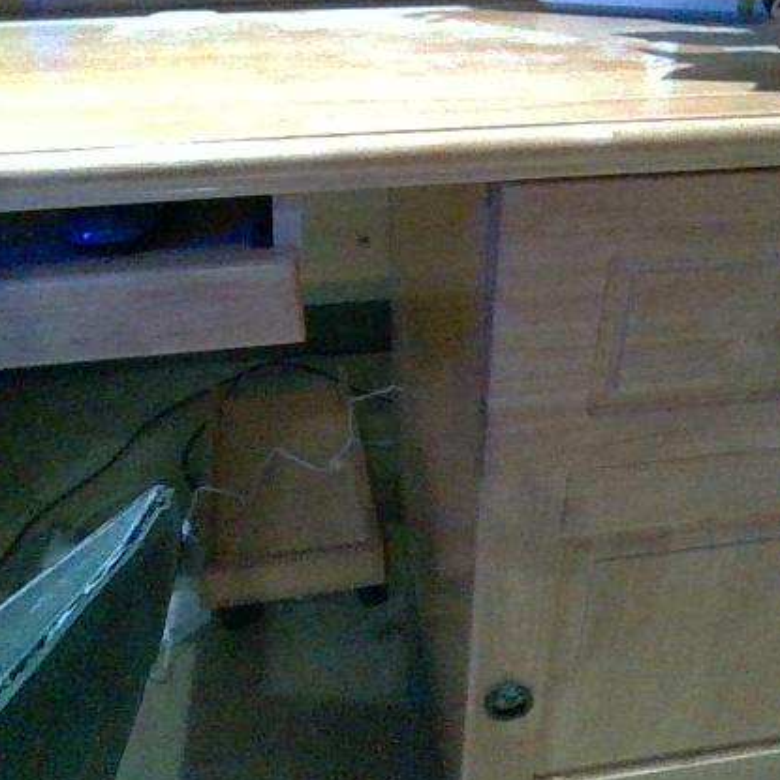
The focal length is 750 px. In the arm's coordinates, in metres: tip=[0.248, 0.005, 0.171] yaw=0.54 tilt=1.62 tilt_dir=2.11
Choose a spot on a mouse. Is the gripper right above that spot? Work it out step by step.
Mouse: at (106, 230)
Where the gripper would land: (473, 644)
Offset right in the image ≈ -0.160 m
Offset up in the image ≈ 0.268 m
Image right, in the arm's axes = (cos(yaw), sin(yaw)) = (cos(0.54), sin(0.54)) = (0.858, 0.514)
Image up, in the arm's axes = (-sin(yaw), cos(yaw)) = (-0.514, 0.858)
Move = offset right × image right + offset up × image up = -0.160 × (0.858, 0.514) + 0.268 × (-0.514, 0.858) = (-0.275, 0.148) m
New position = tip + move = (0.248, 0.005) + (-0.275, 0.148) = (-0.027, 0.153) m
Distance to move = √((-0.275)² + 0.148²) = 0.312 m
Lined up (within 0.02 m)? 0.312 ≥ 0.02, so no
